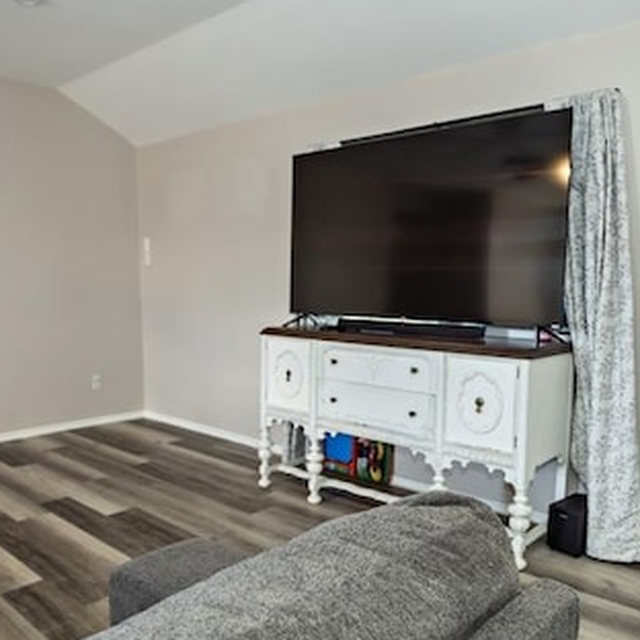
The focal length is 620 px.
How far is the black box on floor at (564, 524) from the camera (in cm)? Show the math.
Endpoints: (576, 492), (572, 556)
Physical span ≈ 28.7 cm
Apparent span = √((576 − 572)² + (556 − 492)²) = 64 px
Depth = focal length × physical span ÷ apparent span = 620 × 28.7 ÷ 64 = 278.0 cm
